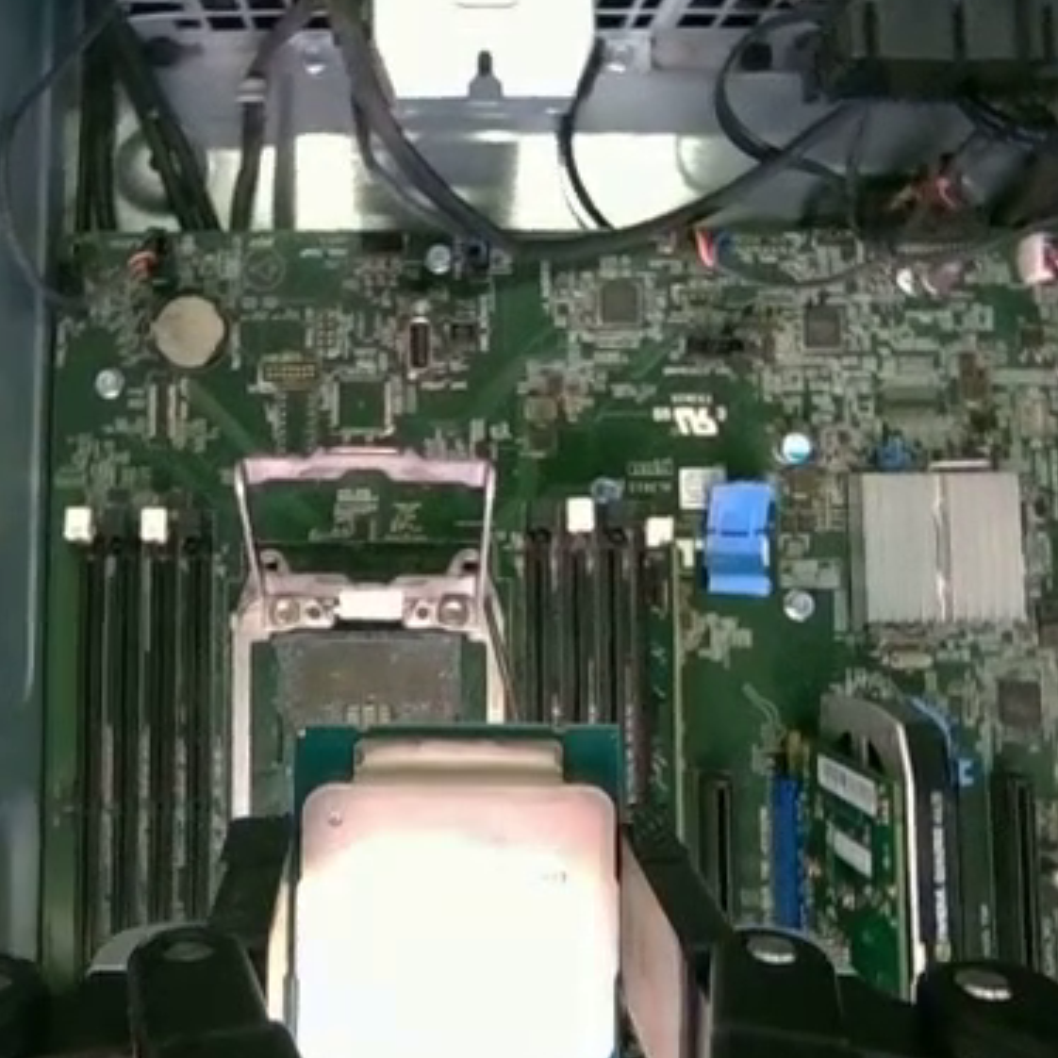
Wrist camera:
Operator: Let's figure out how wide the finned silver heatsink located at 940,536 is.
Robot: 4.5 cm.
Operator: I want to know how far the blue clip located at 739,516 is from the camera.
Robot: 31.1 cm.
Operator: What's the range from the camera to the finned silver heatsink located at 940,536?
Robot: 30.7 cm.
Operator: Could you work out the distance between the finned silver heatsink located at 940,536 and the blue clip located at 739,516?
Robot: 5.5 cm.
